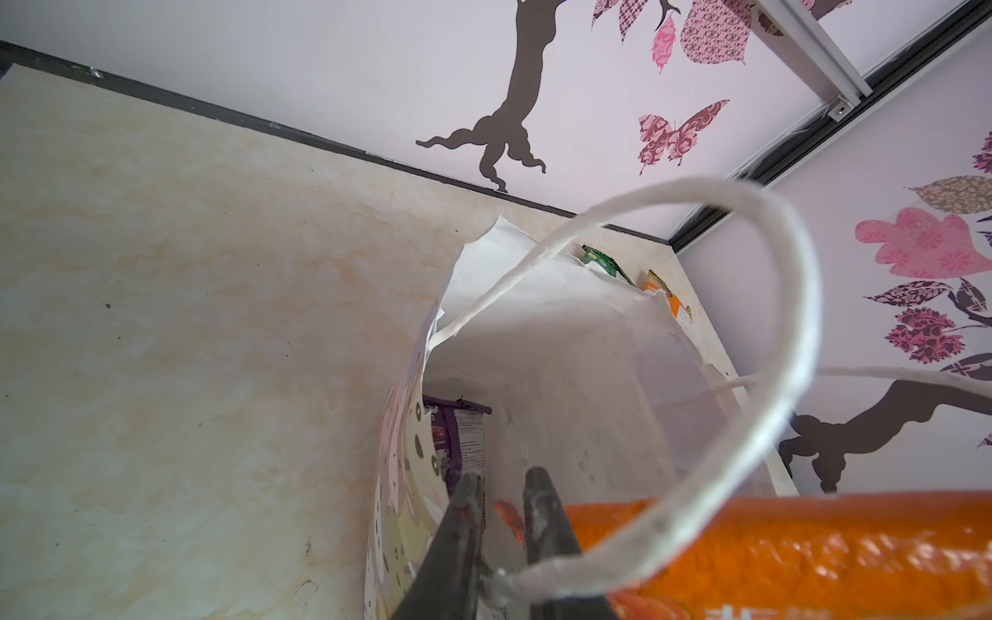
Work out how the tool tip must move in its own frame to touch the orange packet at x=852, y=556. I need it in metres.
right by 0.084 m; down by 0.000 m; back by 0.015 m
